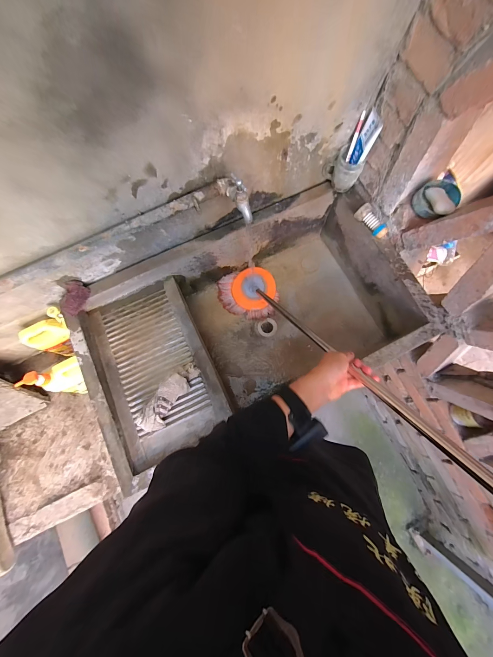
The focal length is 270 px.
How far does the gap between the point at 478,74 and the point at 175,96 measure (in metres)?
0.47

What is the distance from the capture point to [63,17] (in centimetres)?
28.5

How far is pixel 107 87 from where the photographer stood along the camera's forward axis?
1.156 ft

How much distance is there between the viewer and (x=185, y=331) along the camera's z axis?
2.318ft

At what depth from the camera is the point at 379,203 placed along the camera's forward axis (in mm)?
714

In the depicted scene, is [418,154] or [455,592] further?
[455,592]

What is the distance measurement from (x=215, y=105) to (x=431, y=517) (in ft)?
5.59

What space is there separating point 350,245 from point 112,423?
82.3 cm

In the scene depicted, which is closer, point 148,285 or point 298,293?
point 148,285

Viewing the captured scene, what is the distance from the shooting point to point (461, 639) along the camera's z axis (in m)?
1.13

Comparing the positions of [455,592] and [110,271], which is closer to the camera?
[110,271]

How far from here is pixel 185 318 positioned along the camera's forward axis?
0.72 m

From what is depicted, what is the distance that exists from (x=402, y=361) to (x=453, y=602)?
3.738 ft

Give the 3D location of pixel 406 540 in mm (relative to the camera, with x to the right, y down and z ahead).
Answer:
(718, 951, 1187)

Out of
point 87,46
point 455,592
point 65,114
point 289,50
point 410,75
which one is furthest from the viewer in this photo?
point 455,592

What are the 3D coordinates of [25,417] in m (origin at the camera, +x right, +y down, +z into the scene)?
(-0.712, 0.288, 0.854)

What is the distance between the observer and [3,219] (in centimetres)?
45.7

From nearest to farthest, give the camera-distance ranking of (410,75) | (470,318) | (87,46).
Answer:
(87,46)
(410,75)
(470,318)

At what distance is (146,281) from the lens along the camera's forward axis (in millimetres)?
742

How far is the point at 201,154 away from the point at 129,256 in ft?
1.03

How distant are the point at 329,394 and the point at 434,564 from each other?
1.41 meters

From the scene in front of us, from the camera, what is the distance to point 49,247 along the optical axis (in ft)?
1.74

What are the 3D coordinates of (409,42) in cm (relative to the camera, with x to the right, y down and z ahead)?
(29.0, -51.1, 47.3)
